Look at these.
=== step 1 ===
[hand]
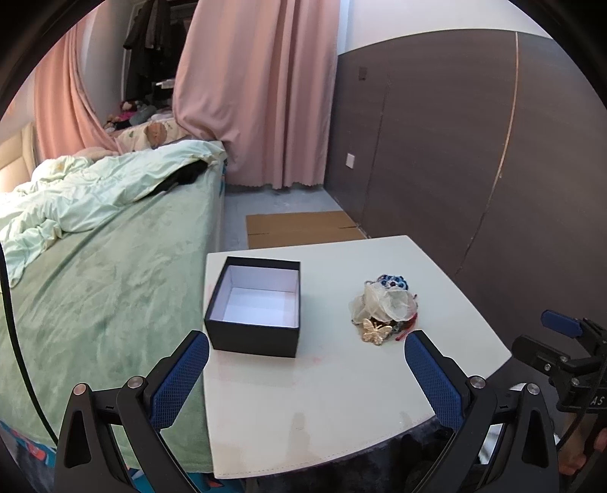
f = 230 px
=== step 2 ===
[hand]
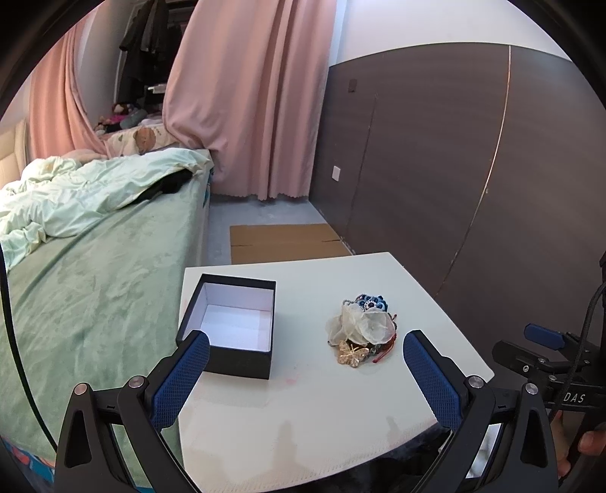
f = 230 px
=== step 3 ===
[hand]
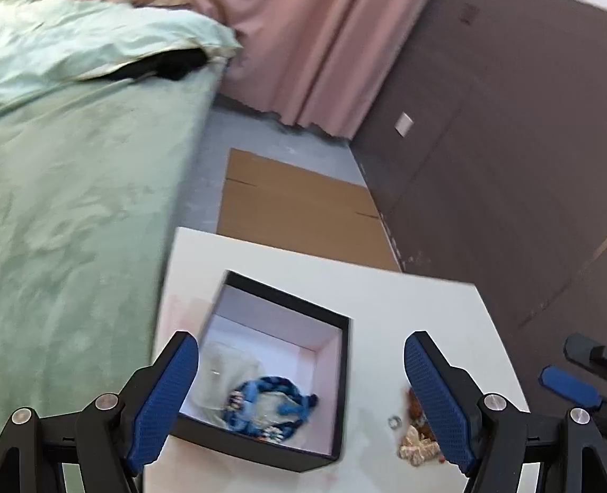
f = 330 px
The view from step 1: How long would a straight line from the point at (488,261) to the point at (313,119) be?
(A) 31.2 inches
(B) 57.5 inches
B
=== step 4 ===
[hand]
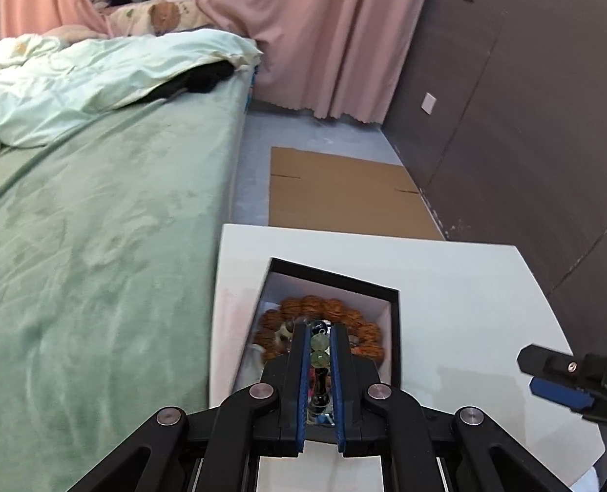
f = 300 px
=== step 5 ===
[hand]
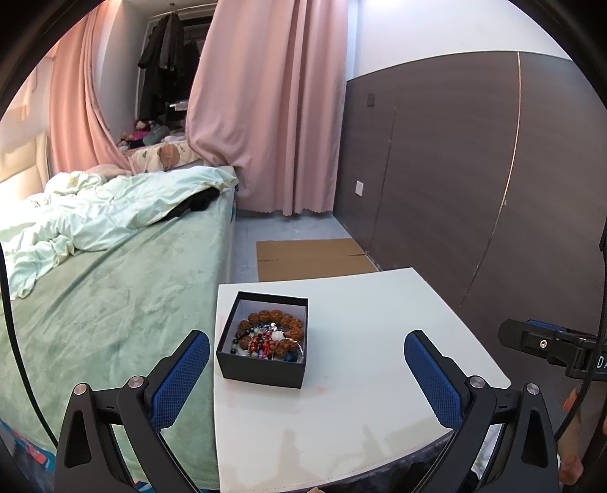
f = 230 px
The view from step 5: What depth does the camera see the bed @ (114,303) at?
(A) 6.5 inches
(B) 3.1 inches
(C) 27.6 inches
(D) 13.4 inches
D
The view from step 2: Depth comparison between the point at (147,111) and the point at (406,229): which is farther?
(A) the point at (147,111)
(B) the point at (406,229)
A
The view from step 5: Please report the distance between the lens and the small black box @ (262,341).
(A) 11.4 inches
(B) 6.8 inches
A
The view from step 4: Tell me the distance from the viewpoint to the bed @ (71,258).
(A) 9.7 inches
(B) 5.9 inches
A
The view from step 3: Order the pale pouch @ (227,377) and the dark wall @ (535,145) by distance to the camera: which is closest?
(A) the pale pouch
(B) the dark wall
A
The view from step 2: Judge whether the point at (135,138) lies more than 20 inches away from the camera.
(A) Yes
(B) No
A
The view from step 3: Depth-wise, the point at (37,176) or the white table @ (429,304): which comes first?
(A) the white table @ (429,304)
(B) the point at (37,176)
B
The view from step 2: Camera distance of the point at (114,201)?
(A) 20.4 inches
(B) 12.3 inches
A
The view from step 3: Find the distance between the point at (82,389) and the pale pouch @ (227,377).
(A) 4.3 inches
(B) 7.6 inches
A
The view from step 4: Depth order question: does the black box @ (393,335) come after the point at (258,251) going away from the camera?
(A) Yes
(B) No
B
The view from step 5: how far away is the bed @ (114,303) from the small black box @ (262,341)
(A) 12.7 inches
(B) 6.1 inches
A
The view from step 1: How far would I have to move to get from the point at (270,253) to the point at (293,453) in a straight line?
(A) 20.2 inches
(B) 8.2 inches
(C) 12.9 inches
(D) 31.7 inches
C
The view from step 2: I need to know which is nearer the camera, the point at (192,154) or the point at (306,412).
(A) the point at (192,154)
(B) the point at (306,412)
B
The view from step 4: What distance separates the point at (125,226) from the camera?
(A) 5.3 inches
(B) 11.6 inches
B
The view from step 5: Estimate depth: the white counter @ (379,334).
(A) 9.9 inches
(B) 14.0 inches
B
